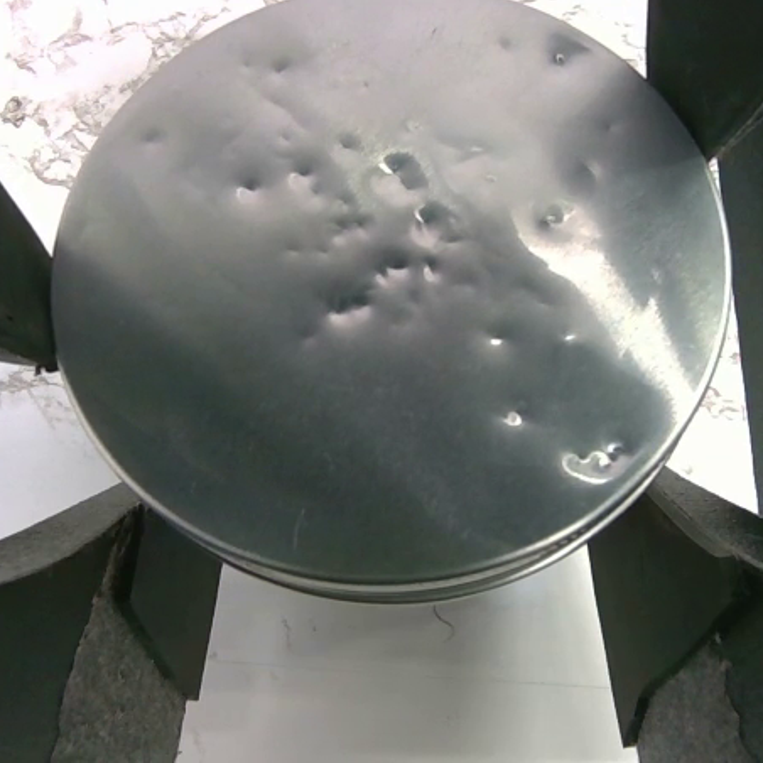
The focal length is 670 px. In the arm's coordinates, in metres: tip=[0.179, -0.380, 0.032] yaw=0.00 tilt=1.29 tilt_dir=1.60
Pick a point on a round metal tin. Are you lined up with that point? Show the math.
Round metal tin: pixel (394, 275)
Where the gripper would land if lowered vertically: (410, 443)
Error right in the picture ≈ 0.005 m, after correcting for the viewing angle (in raw pixels, the point is left of the landing spot)
Error up in the picture ≈ -0.003 m
Picture right, in the arm's axes = (cos(yaw), sin(yaw)) = (cos(0.00), sin(0.00)) = (1.000, 0.000)
Picture up, in the arm's axes = (-sin(yaw), cos(yaw)) = (0.000, 1.000)
Move = error right · picture right + error up · picture up = 0.005 · (1.000, 0.000) + (-0.003) · (0.000, 1.000) = (0.005, -0.003) m
New position = tip + move = (0.179, -0.380) + (0.005, -0.003) = (0.184, -0.383) m
Length of the move = √(0.005² + (-0.003)²) = 0.006 m
Lined up (within 0.02 m)? 0.006 < 0.02, so yes
